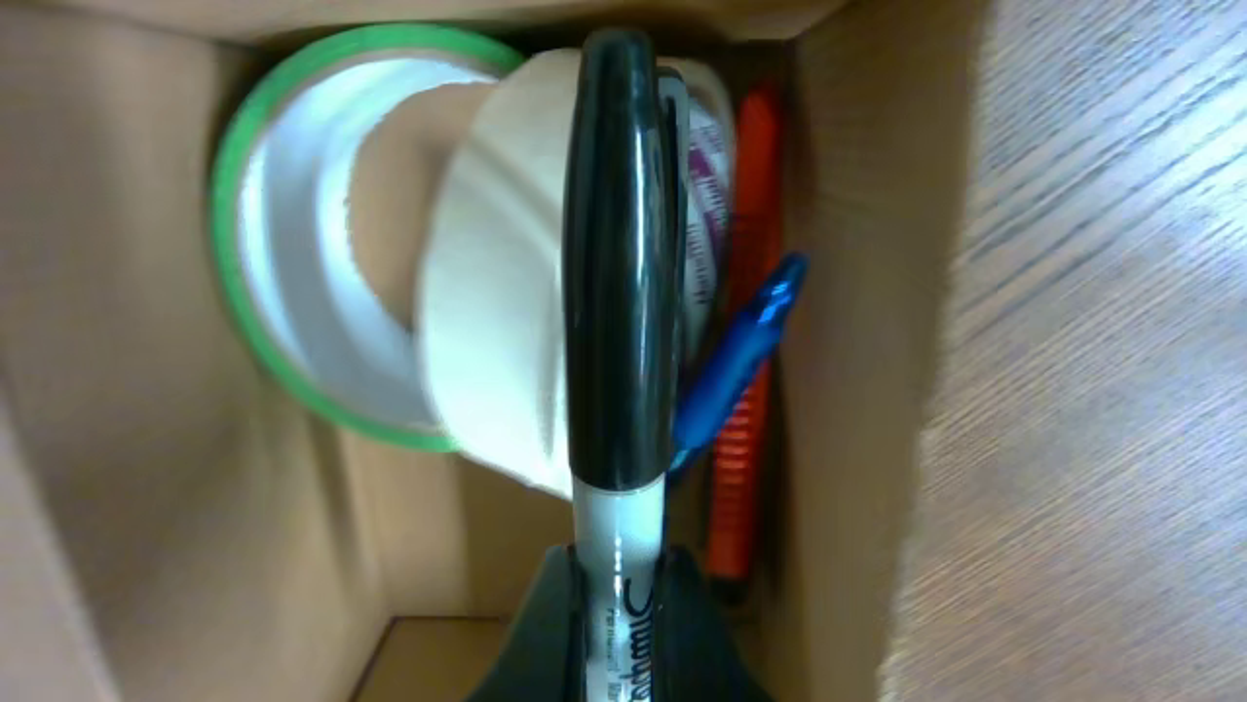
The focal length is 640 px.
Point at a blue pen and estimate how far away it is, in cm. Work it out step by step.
Pixel: (755, 332)
Opposite edges: (715, 351), (754, 376)
Span in the image = sqrt((754 - 715)^2 + (376 - 351)^2) = 46 px
Physical span: about 1.1 cm
Depth = focal length * physical span / span in the image = 640 * 1.1 / 46 = 15.3 cm
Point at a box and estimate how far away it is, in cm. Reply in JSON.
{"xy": [226, 537], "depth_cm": 14.1}
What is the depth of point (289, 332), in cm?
14.1
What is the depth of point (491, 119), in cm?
11.8
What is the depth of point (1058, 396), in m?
0.193
